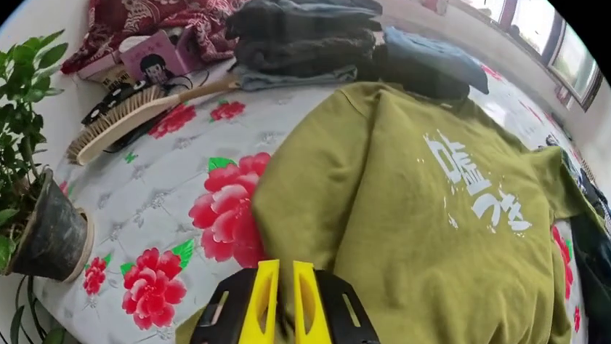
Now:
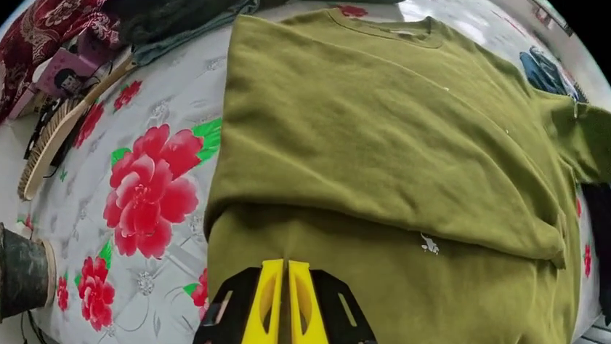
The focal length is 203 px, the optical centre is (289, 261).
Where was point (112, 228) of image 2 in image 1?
[200, 228]
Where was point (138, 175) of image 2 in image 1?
[245, 190]
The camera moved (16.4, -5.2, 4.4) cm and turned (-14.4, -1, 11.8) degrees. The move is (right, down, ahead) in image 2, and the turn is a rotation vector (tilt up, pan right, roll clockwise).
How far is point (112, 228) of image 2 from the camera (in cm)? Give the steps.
Same point in image 1: (200, 228)
Lens distortion: too large to triangulate
Depth by eye ≈ 31.0 cm
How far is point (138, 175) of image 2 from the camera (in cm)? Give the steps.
Same point in image 1: (245, 190)
Lens distortion: too large to triangulate
Depth by eye ≈ 29.9 cm
